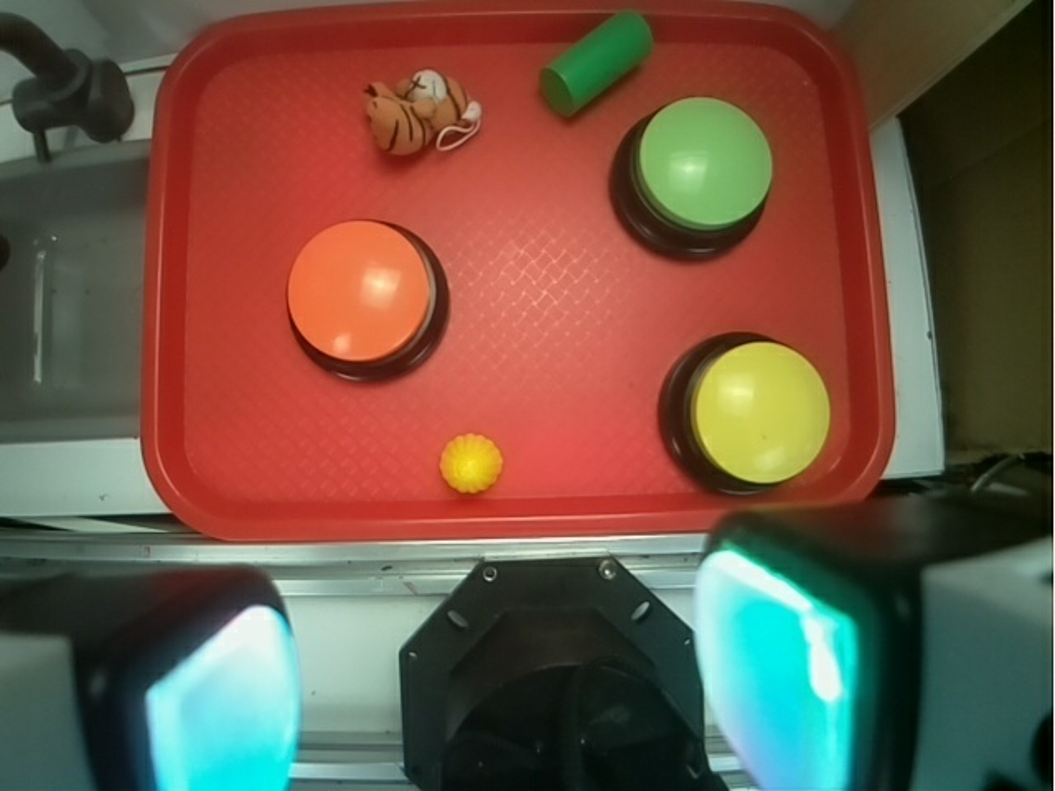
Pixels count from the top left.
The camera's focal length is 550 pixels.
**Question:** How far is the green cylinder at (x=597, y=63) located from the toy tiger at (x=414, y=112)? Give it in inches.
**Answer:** That's roughly 4.1 in.

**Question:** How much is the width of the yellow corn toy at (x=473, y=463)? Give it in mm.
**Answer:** Just about 33 mm.

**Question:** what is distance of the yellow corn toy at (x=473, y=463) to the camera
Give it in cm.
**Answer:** That's 28.2 cm.

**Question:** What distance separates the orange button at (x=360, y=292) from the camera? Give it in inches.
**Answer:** I'd say 10.8 in.

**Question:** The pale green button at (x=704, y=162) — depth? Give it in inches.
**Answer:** Roughly 10.8 in from the viewpoint.

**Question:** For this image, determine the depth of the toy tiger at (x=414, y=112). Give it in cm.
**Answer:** I'd estimate 28.5 cm.

